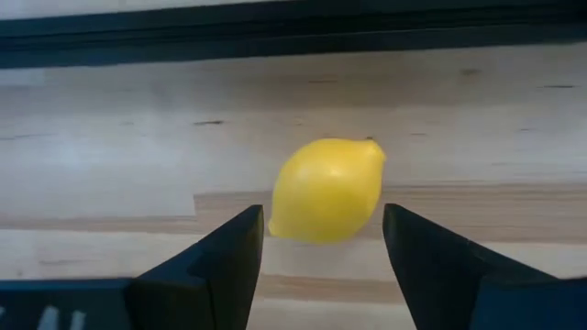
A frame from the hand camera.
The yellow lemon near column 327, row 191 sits 2.5cm from the gripper's fingertips.
